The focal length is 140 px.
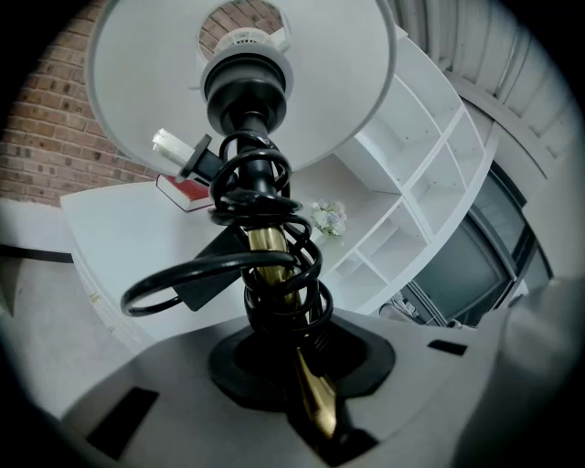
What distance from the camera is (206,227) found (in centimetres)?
40.6

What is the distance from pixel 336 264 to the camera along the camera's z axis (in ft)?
1.559

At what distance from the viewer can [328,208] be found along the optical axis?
55.1cm

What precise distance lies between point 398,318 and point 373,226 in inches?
13.45

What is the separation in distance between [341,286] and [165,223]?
2.710 feet

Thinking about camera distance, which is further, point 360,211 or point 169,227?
point 360,211

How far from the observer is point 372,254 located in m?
0.699

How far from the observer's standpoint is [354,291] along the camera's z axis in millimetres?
646

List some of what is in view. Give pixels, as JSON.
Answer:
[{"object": "black cord", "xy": [273, 196]}, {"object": "brass stem", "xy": [268, 245]}, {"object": "shade", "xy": [146, 82]}]

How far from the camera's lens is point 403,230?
1.914ft

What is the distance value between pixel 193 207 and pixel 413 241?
2.935 ft

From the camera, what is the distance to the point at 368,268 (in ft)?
2.185

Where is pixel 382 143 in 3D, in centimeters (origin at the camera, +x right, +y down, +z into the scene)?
(42.2, -44.6, 52.6)

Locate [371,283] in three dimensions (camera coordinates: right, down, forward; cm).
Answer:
(36.2, 22.4, 58.6)

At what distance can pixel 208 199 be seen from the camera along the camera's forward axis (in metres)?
0.463

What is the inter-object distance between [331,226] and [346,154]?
28.9cm

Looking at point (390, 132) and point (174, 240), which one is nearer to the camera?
point (174, 240)
